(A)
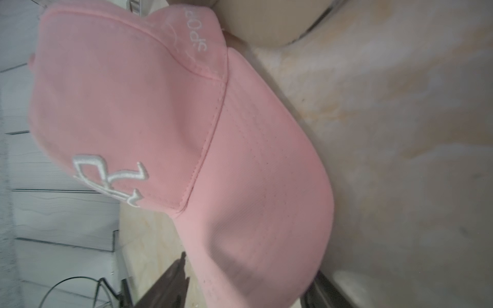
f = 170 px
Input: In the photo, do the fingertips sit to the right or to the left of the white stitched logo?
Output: right
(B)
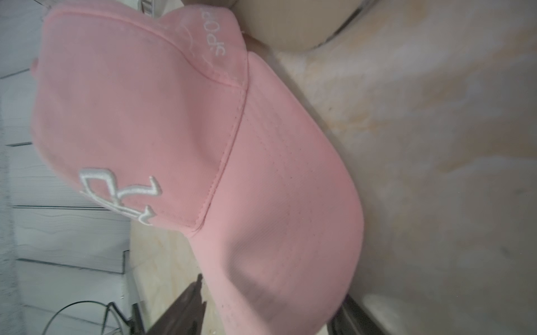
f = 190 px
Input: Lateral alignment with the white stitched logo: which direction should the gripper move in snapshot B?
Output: left
